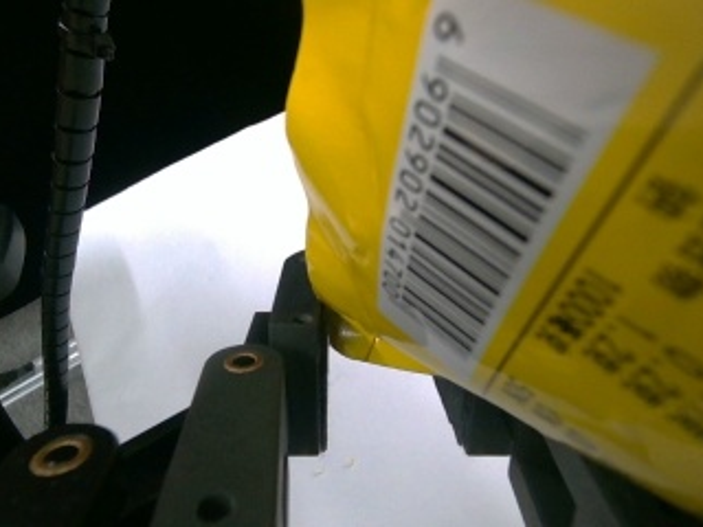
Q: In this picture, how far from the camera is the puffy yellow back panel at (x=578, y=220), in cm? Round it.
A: 5 centimetres.
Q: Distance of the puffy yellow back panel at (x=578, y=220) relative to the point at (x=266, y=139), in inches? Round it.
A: 15 inches.
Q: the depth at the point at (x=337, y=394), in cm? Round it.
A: 23 centimetres.
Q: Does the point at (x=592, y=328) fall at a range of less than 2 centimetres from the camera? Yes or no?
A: No.
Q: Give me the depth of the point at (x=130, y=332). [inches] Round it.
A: 11 inches.
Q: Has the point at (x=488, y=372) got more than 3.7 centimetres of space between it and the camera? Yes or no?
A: Yes.
